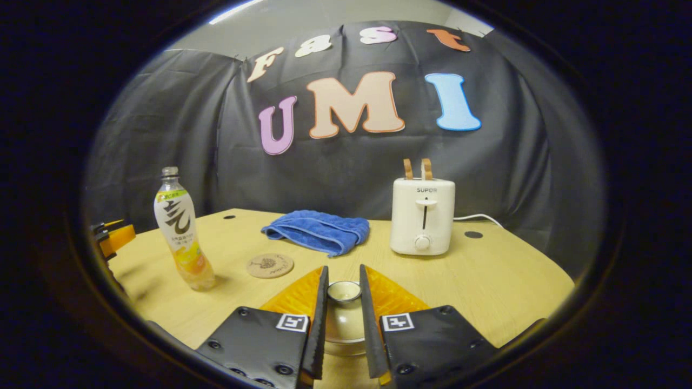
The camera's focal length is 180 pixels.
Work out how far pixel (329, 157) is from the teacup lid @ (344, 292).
~647 mm

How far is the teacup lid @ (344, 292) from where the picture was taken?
~115 mm

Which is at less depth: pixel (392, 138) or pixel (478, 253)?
pixel (478, 253)

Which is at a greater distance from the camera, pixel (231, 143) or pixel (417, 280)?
pixel (231, 143)

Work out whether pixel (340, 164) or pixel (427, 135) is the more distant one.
pixel (340, 164)

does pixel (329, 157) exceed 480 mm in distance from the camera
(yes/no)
yes

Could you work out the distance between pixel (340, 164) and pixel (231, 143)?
~658 mm

